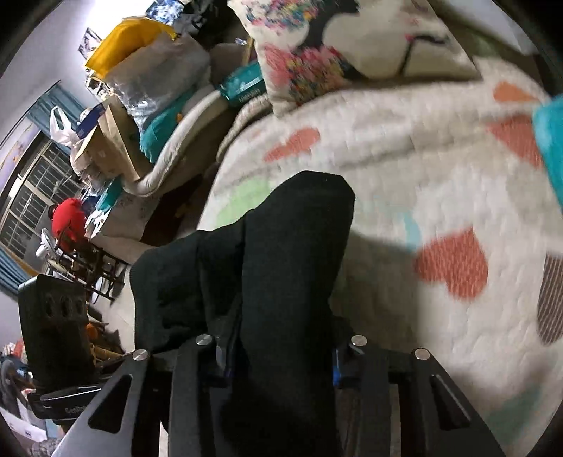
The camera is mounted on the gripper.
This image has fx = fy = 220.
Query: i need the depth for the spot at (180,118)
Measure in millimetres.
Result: Somewhere near 538 millimeters.
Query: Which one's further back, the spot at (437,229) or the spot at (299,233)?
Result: The spot at (437,229).
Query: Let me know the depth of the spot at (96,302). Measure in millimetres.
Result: Close to 1748 millimeters.
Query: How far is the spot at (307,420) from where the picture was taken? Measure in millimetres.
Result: Maybe 69 millimeters.
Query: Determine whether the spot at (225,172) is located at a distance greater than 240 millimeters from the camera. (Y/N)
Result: Y
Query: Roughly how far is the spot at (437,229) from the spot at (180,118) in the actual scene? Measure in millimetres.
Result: Around 691 millimeters.
